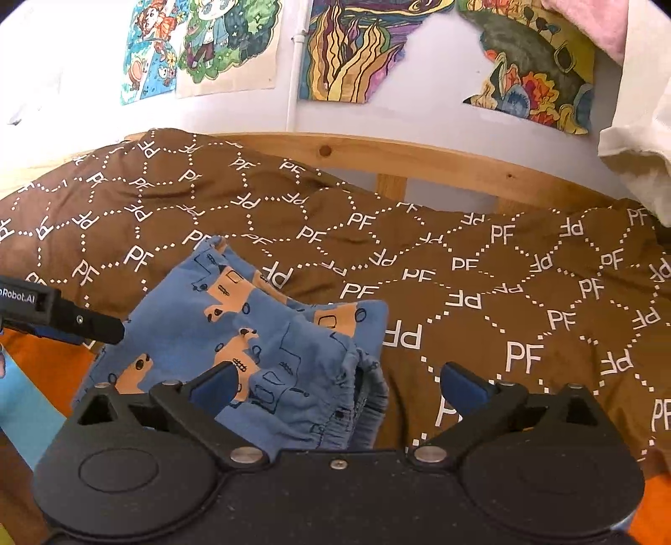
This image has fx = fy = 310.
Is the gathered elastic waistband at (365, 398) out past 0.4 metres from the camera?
No.
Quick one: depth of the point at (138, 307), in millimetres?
223
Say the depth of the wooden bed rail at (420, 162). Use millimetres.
431
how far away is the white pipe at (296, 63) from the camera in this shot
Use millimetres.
460
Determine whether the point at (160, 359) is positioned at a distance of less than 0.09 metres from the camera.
No.
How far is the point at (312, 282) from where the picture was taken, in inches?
12.7
